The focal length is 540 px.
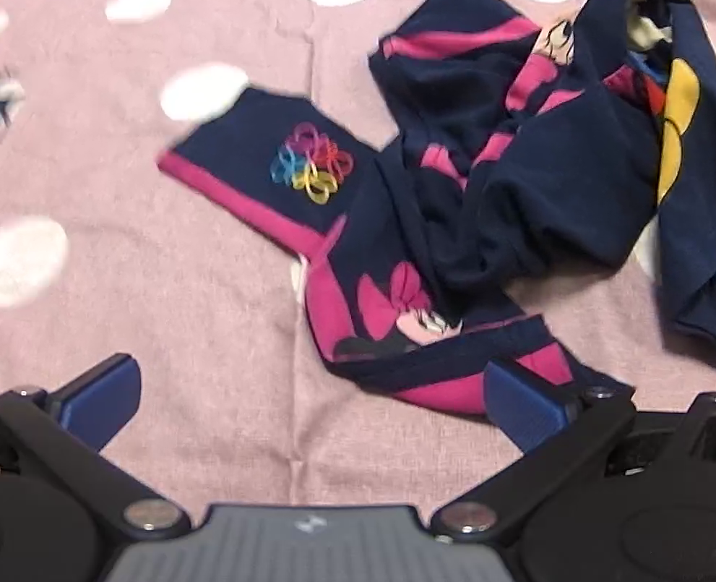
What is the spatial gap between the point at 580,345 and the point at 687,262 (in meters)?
0.07

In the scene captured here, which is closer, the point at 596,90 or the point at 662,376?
the point at 662,376

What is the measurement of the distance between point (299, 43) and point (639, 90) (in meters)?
0.26

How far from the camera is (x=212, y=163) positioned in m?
0.32

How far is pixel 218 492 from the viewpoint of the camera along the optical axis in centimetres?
21.2

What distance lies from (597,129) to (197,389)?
9.77 inches

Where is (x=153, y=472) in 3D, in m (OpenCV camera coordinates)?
(-0.088, 0.082, 0.216)

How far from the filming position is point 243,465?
21.9cm

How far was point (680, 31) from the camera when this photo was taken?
0.27 metres

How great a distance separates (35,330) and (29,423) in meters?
0.21

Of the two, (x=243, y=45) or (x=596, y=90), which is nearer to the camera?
(x=596, y=90)

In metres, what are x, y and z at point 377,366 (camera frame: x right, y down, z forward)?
(0.009, 0.034, 0.238)

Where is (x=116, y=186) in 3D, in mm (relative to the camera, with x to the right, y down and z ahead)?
(-154, -65, 316)

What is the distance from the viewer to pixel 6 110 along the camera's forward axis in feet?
1.18

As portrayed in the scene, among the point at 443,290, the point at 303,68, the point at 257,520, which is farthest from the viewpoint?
the point at 303,68

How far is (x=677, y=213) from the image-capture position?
0.806ft

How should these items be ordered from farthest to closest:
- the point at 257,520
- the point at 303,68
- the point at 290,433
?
the point at 303,68, the point at 290,433, the point at 257,520

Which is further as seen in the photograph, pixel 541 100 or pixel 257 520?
pixel 541 100

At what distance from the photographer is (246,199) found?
0.30m

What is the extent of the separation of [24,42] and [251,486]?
0.48 m

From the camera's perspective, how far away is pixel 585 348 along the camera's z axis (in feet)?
0.80

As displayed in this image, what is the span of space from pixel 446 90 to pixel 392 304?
0.477 feet

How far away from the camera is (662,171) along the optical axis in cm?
25.2
